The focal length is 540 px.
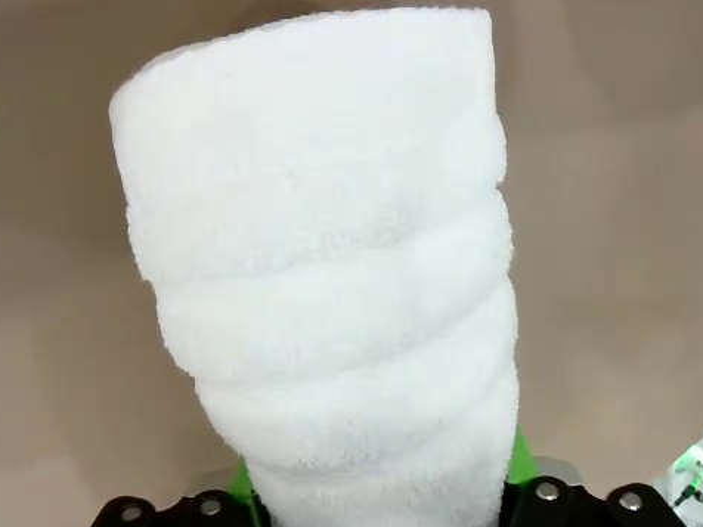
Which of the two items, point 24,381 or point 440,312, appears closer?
point 440,312

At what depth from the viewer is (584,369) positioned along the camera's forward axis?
0.223m

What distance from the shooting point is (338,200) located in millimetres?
81

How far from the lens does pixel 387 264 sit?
0.086m

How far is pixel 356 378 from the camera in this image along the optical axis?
89 millimetres

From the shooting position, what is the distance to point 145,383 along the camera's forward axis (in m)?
0.149

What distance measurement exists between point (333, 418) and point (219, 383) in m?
0.022

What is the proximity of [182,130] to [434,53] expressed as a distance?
4.3 centimetres

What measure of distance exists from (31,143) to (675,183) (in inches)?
10.26

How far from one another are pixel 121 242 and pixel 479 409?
102 mm

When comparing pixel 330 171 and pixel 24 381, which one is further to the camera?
pixel 24 381

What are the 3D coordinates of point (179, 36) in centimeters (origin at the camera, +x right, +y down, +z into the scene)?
(-4.7, -6.2, 13.2)

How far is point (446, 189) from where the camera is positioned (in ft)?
0.289

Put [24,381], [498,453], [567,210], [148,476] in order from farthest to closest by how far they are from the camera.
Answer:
1. [567,210]
2. [148,476]
3. [24,381]
4. [498,453]

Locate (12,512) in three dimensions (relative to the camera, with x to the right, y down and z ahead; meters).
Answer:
(-0.114, 0.081, 0.139)

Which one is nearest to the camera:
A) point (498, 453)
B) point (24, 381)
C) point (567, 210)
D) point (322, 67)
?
point (322, 67)

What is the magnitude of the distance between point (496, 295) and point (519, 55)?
0.365ft

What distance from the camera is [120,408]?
0.485ft

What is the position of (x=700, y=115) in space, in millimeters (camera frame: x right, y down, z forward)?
(174, -76, 221)

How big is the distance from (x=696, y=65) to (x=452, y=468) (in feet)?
0.767

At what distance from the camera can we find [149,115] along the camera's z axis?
81 mm

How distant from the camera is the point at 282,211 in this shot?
0.081m

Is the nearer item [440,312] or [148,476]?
[440,312]
